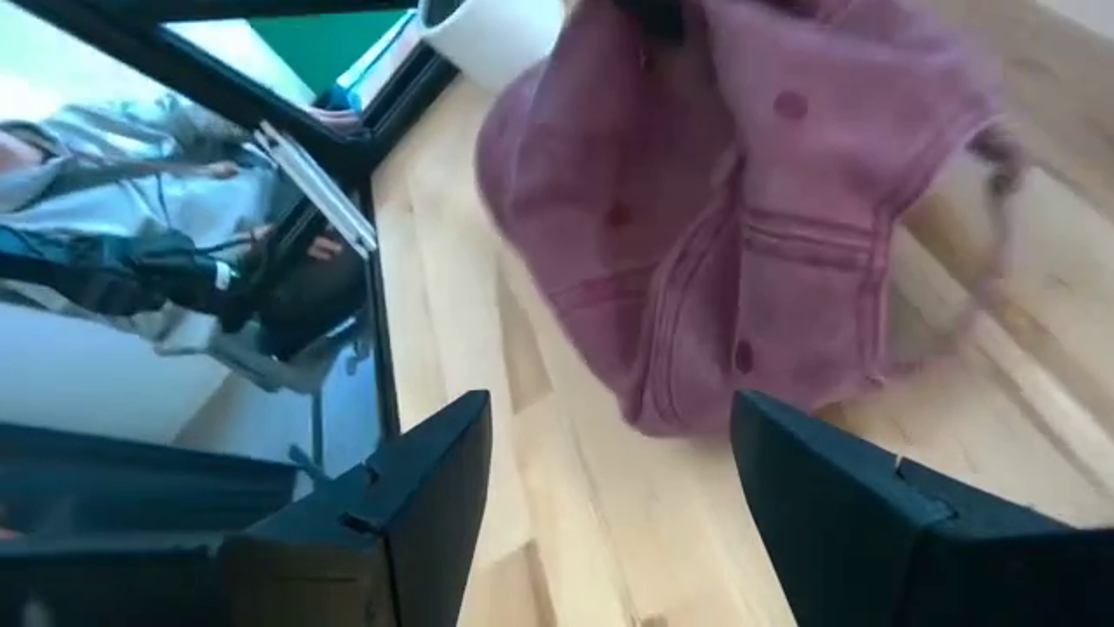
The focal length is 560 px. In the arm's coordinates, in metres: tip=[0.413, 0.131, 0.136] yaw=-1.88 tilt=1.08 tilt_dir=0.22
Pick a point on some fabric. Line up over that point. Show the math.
Fabric: pixel (639, 185)
Spot straight below the gripper: (872, 507)
Error right in the picture ≈ -0.044 m
Error up in the picture ≈ 0.133 m
Picture right, in the arm's axes = (cos(yaw), sin(yaw)) = (cos(-1.88), sin(-1.88)) = (-0.304, -0.953)
Picture up, in the arm's axes = (-sin(yaw), cos(yaw)) = (0.953, -0.304)
Move = error right * picture right + error up * picture up = -0.044 * (-0.304, -0.953) + 0.133 * (0.953, -0.304) = (0.140, 0.001) m
New position = tip + move = (0.413, 0.131) + (0.140, 0.001) = (0.553, 0.132) m
Distance to move = sqrt(0.140^2 + 0.001^2) = 0.140 m
Lined up to begin with (within 0.02 m)? 0.140 >= 0.02, so no
